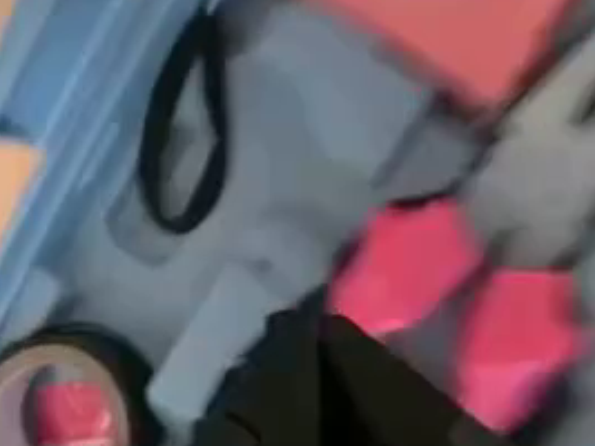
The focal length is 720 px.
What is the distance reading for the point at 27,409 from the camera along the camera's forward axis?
0.16 metres

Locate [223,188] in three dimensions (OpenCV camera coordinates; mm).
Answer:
(-17, -8, 162)

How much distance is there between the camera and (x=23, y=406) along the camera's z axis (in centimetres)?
16.3

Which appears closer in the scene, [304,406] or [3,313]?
[304,406]

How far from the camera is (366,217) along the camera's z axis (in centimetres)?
15.4

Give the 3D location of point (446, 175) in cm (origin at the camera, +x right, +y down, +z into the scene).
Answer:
(3.0, -1.0, 14.9)

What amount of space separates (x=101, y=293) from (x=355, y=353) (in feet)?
0.31

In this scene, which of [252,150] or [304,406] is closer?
[304,406]

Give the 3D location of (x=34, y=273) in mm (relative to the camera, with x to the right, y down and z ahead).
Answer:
(-62, 12, 167)

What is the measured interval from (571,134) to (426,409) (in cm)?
8.5

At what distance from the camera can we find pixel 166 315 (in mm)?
166

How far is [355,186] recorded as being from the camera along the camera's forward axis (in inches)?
6.07

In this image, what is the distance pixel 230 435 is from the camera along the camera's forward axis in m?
0.07

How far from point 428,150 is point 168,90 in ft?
0.20

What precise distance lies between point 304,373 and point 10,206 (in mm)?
123

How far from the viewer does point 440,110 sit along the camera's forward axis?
0.15 metres

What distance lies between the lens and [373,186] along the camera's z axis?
15.3 centimetres

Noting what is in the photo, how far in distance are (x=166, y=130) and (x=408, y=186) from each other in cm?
5.6

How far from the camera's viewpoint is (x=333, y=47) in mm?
154

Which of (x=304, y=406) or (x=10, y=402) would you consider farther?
(x=10, y=402)
